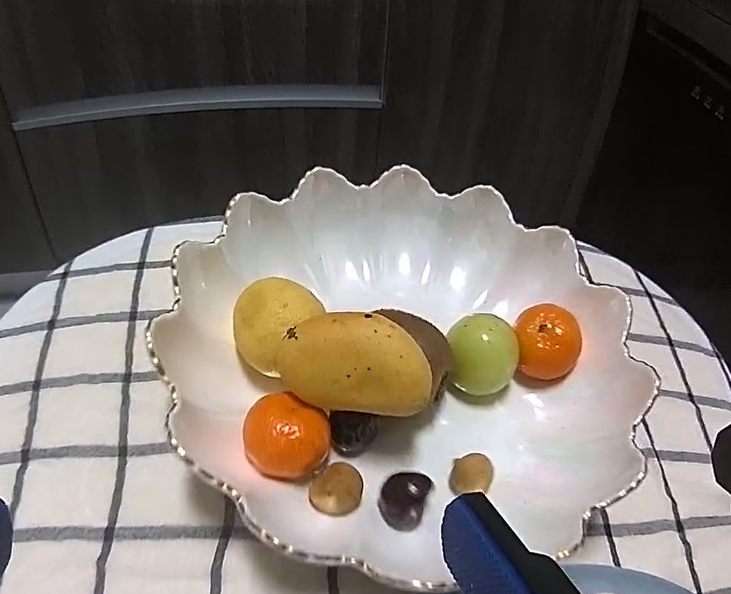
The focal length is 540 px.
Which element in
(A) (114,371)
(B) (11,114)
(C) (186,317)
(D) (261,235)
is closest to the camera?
(C) (186,317)

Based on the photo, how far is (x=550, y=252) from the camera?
0.366m

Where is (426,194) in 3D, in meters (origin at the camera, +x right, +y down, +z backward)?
(0.047, -0.075, -0.394)

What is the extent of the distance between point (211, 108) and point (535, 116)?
54.3 centimetres

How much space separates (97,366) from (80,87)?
589 millimetres

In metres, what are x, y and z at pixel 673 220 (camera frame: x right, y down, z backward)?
(0.480, -0.124, -0.724)

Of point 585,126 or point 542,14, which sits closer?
point 542,14

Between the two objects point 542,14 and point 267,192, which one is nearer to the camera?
point 542,14

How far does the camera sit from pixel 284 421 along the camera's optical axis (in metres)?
0.261

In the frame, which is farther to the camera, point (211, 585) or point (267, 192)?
point (267, 192)

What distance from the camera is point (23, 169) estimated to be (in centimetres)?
76.3

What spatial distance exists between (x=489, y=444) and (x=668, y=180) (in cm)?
63.5

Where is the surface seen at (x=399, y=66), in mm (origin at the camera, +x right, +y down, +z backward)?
(68, -354, -781)

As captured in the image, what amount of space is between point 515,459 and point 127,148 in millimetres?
755

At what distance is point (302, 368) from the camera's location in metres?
0.260

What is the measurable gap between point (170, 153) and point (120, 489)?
67.4cm

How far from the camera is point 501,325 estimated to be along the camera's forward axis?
1.043 ft

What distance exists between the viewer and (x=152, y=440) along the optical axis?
0.945ft

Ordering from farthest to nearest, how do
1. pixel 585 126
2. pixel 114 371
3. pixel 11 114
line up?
pixel 585 126 > pixel 11 114 > pixel 114 371

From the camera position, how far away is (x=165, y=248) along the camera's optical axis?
410 millimetres

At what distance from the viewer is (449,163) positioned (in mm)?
923

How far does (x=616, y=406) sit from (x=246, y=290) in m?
0.232

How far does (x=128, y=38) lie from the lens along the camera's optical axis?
0.665 meters
